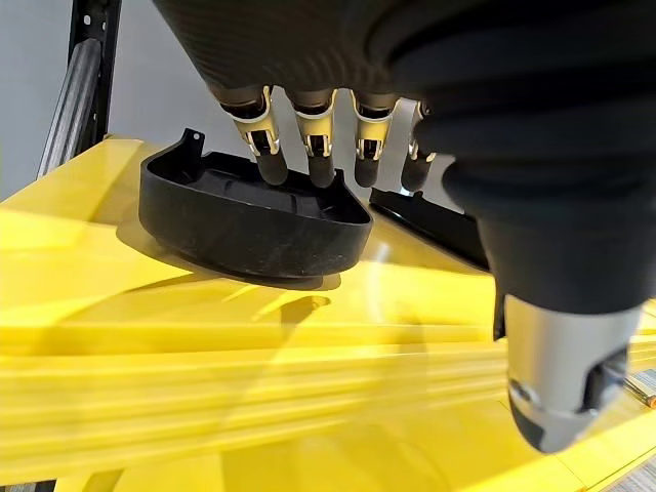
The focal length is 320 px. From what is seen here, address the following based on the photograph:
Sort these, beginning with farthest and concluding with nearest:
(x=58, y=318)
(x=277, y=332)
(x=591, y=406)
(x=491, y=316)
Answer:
(x=491, y=316), (x=277, y=332), (x=58, y=318), (x=591, y=406)

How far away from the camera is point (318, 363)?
0.137 metres

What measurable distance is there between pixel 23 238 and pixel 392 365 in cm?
17.9

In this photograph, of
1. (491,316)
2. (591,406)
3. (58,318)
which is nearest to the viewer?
(591,406)

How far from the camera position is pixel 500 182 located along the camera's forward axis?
0.059 meters

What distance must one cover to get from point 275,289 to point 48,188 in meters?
0.170

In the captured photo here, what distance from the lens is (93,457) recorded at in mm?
104

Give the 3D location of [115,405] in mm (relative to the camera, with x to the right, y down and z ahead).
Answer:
(-67, 44, 100)

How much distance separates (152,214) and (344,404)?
0.128 m

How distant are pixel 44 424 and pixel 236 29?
120 millimetres

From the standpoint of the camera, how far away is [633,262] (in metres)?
0.057

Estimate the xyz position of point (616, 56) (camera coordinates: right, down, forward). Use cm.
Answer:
(4.1, -3.0, 4.6)

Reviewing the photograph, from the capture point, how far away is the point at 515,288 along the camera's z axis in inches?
2.60

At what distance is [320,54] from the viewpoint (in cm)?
7.4

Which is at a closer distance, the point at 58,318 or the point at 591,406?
the point at 591,406

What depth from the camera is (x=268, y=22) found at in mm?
68

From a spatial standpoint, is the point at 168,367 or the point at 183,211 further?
the point at 183,211

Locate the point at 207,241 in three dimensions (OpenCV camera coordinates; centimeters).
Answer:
(-6.1, -1.1, 15.6)

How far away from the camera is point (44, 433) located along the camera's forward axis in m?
0.095

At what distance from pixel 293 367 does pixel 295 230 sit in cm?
6.4

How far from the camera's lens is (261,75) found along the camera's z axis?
0.282ft

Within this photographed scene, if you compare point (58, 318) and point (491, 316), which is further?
point (491, 316)
